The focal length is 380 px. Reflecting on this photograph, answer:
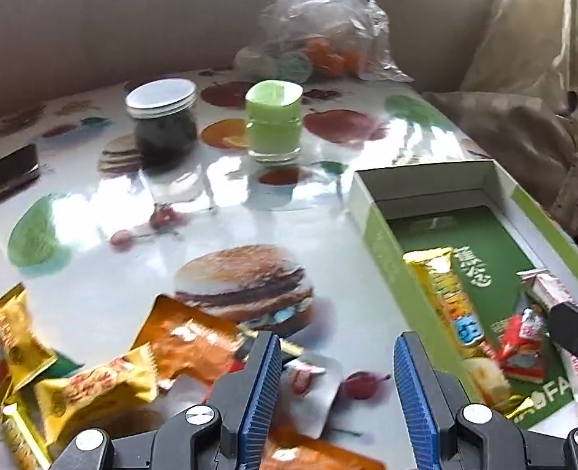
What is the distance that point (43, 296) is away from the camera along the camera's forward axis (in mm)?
234

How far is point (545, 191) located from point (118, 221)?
0.647 metres

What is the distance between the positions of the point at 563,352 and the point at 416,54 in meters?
0.615

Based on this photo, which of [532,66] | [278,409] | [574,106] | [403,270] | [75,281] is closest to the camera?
[278,409]

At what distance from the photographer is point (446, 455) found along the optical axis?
62 millimetres

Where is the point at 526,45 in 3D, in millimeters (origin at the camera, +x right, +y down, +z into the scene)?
(454, -385, 566)

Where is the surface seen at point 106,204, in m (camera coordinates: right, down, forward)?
(-0.162, -0.027, 0.304)

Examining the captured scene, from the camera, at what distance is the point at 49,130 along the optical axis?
1.341ft

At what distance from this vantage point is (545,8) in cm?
50.8

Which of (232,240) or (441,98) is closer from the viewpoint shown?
(232,240)

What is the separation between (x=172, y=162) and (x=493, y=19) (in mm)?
652

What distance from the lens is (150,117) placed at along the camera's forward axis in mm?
323

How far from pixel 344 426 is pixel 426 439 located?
128mm

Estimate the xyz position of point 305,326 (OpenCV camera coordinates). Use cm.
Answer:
(0.9, 5.6, 22.8)

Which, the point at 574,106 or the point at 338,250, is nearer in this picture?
the point at 338,250

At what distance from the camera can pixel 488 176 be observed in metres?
0.316

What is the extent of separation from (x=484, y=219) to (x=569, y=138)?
42.8 centimetres

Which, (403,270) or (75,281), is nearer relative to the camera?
(403,270)

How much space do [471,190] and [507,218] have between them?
0.044 m

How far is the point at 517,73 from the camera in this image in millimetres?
603

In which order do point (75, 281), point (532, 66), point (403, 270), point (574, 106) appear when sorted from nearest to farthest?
1. point (403, 270)
2. point (75, 281)
3. point (574, 106)
4. point (532, 66)

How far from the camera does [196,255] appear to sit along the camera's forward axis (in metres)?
0.267

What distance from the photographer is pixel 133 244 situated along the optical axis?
273 mm
